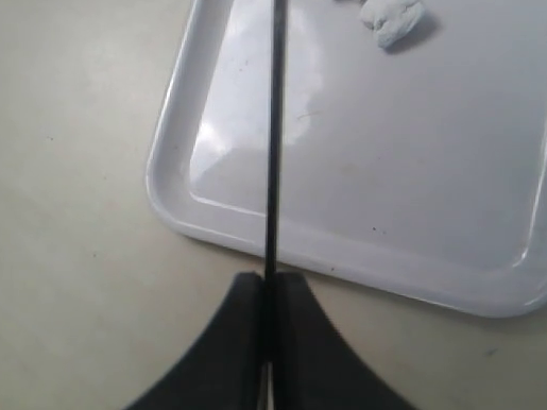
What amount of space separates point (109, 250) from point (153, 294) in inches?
1.34

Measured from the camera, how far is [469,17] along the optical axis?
0.228 meters

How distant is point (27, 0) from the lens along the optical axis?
30.9 cm

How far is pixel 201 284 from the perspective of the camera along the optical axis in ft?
0.821

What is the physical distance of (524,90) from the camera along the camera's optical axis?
0.715 ft

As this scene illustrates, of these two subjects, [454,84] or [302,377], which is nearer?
[302,377]

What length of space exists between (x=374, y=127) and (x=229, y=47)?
87 mm

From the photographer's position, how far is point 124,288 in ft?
0.861

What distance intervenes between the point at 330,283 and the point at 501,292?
0.223ft

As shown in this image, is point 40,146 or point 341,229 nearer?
point 341,229

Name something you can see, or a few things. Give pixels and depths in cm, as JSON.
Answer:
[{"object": "skewer", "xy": [275, 109], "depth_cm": 25.1}, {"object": "tray", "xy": [412, 172], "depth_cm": 22.7}]

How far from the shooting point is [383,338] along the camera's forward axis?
223 millimetres

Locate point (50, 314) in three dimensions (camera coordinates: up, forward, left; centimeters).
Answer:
(-5.6, 27.3, 11.4)

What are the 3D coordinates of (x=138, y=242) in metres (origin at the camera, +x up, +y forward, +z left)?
(-0.019, 0.264, 0.067)

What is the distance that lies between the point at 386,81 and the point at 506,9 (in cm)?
5.8

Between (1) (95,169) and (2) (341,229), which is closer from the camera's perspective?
(2) (341,229)

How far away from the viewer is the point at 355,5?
24.5 centimetres

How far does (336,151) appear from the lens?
238 millimetres
